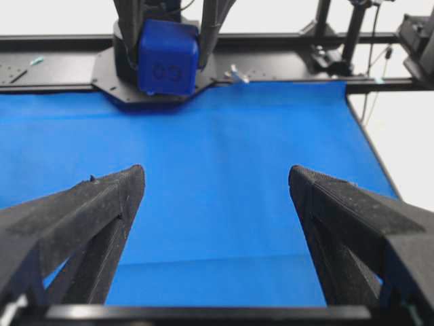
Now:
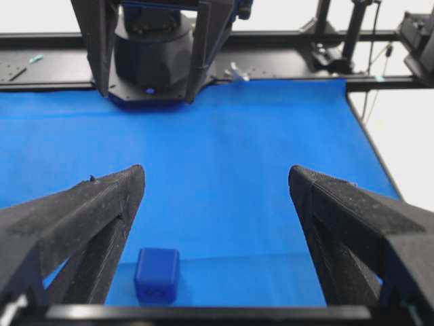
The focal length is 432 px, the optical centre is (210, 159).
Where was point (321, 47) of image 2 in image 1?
[320, 49]
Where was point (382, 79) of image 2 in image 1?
[382, 81]
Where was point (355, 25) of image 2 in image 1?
[355, 27]
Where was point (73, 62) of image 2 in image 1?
[74, 65]
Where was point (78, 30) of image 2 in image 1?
[78, 32]
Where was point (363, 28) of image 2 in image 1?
[362, 30]
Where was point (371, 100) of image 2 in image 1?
[370, 102]
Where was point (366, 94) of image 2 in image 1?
[366, 96]
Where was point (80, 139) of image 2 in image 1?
[80, 141]
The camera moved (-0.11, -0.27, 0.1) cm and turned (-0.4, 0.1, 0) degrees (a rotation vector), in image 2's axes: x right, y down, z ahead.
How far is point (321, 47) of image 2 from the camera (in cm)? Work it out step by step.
Match in image 1: (320, 49)
Lens distortion: small
Corrected for the turn = (320, 49) rotated by (0.4, -0.1, 0) degrees = (319, 46)
Parallax in x = 319 - 321 = -2 px, too small to triangulate
Depth by eye: about 84.9 cm
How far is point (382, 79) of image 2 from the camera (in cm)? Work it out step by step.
Match in image 1: (382, 81)
Lens distortion: small
Corrected for the turn = (382, 81) rotated by (0.4, -0.1, 0) degrees = (381, 78)
Parallax in x = 381 - 382 = -1 px, too small to triangulate
Depth by eye: about 75.2 cm
